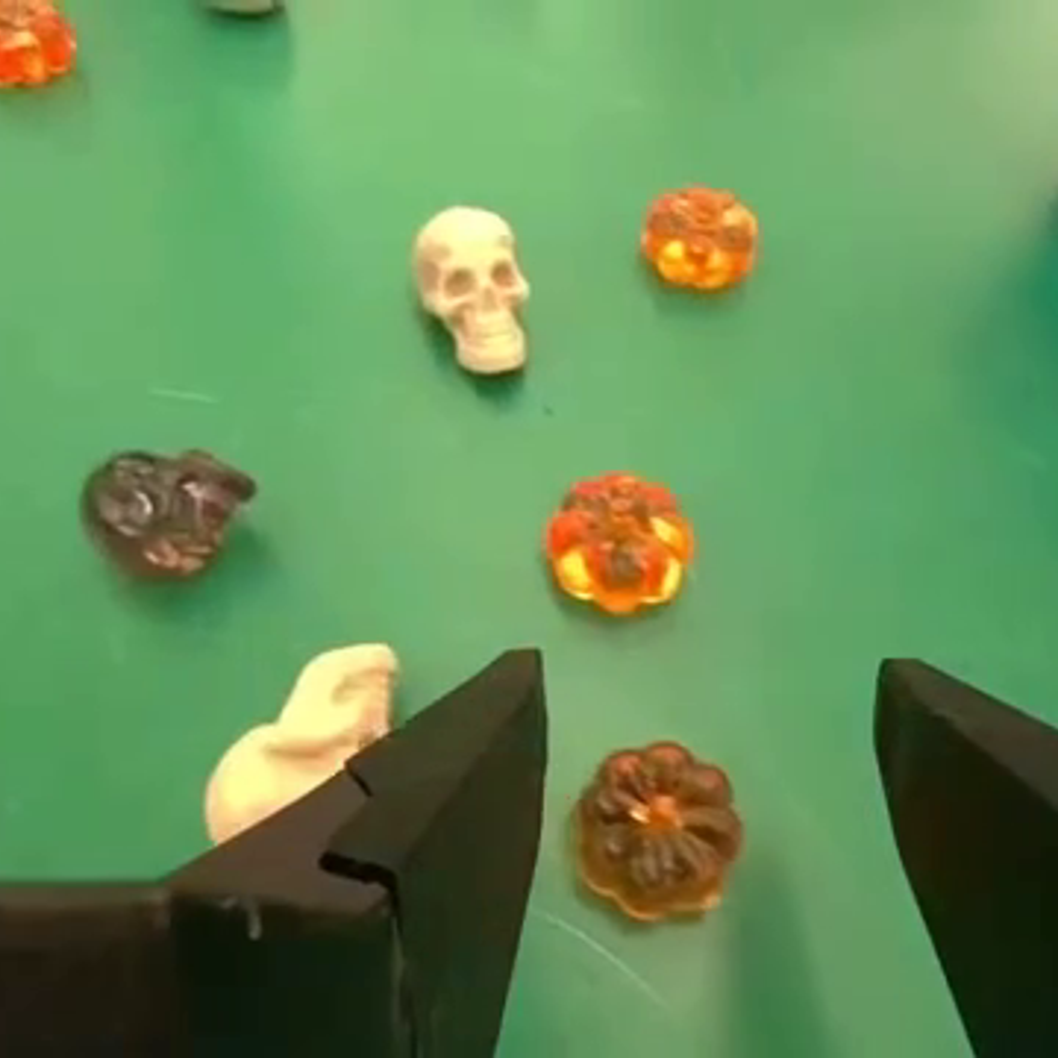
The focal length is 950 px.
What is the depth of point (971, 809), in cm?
8.7
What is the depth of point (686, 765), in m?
0.129
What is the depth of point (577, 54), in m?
0.246
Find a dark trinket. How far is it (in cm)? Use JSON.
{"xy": [166, 506], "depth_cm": 14.2}
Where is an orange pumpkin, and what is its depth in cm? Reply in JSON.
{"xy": [662, 830], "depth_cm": 12.4}
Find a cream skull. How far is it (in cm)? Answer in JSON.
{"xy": [471, 286], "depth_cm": 17.4}
